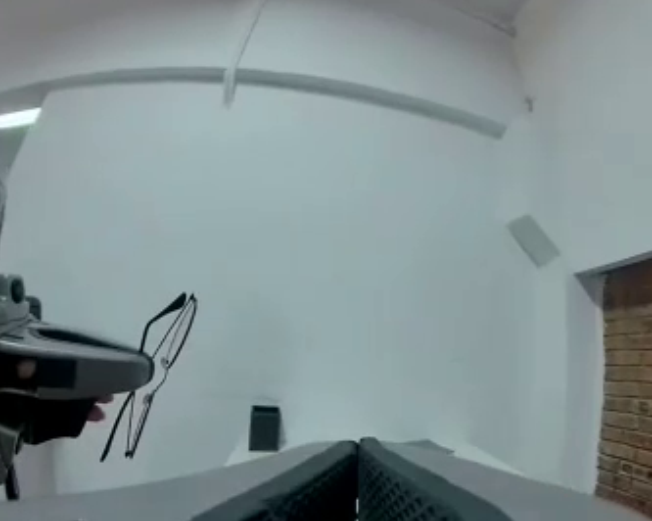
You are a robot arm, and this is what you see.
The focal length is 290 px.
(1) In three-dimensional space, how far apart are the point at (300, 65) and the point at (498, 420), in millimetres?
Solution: 1731 mm.
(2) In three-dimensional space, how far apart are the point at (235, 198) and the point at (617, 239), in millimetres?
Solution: 1403 mm.
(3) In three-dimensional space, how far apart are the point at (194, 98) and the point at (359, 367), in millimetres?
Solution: 1319 mm.
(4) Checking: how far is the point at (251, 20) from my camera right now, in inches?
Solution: 50.5 in.
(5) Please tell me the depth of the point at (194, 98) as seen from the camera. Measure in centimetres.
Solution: 120.5 cm.
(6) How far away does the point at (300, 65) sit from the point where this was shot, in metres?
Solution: 1.219 m.
